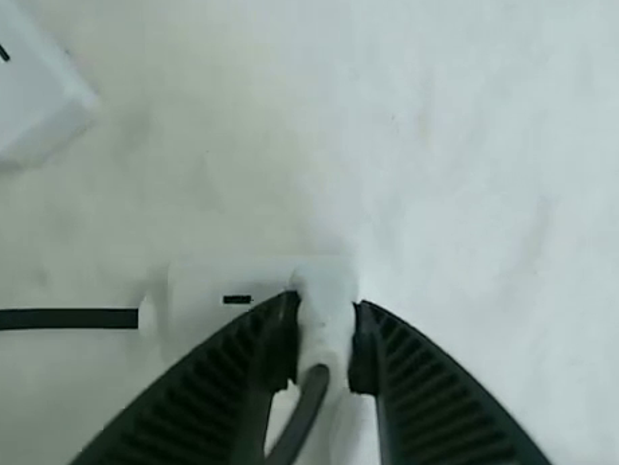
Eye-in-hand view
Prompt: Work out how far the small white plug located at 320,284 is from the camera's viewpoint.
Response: 0.138 meters.

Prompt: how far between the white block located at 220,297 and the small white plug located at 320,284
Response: 0.037 meters.

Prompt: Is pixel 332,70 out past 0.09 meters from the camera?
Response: Yes.

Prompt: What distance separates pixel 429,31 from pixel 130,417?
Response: 0.124 meters.

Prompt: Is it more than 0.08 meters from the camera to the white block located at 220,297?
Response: Yes.

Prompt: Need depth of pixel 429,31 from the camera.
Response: 0.165 meters.

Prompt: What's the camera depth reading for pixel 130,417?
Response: 0.093 meters.

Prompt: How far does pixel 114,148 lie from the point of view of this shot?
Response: 0.166 meters.

